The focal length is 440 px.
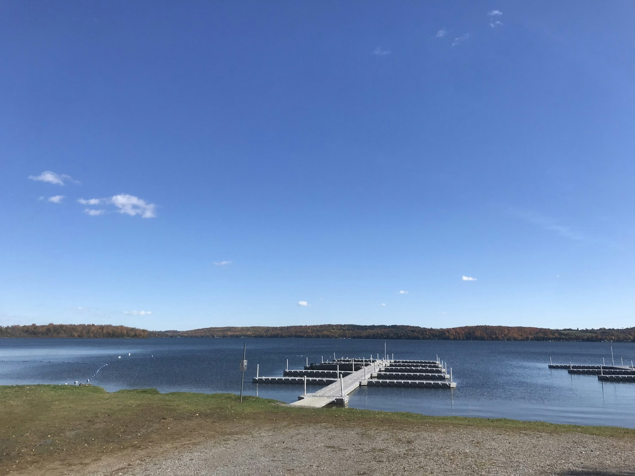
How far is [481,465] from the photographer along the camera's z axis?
1147 cm

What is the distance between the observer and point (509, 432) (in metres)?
15.6

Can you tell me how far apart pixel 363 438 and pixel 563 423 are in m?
17.6

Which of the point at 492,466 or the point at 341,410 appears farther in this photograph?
the point at 341,410

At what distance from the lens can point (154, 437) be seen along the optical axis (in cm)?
1473

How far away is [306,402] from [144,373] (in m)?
42.0

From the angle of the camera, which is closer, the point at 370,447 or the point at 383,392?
the point at 370,447

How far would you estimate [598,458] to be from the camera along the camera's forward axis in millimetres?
12293

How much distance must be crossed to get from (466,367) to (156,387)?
53562mm

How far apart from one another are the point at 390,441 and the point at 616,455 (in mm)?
6470

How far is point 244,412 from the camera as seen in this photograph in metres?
19.5

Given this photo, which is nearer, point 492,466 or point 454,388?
point 492,466

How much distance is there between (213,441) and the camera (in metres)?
14.2

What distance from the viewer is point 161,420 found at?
57.2ft

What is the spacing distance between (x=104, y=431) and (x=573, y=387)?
50.2m

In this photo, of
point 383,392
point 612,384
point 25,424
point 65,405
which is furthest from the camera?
point 612,384

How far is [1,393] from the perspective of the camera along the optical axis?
76.6ft

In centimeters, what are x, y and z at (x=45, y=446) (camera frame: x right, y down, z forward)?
(-842, 649, 1352)

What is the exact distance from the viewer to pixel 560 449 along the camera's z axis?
13144 millimetres

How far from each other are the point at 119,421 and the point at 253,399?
890 cm

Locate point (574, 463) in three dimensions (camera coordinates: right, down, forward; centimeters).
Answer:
(690, 608, 1173)

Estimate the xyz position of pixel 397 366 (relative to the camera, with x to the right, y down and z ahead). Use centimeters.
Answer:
(1251, 2040, 6865)

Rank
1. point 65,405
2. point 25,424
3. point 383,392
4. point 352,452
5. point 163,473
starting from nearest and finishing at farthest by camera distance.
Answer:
point 163,473
point 352,452
point 25,424
point 65,405
point 383,392
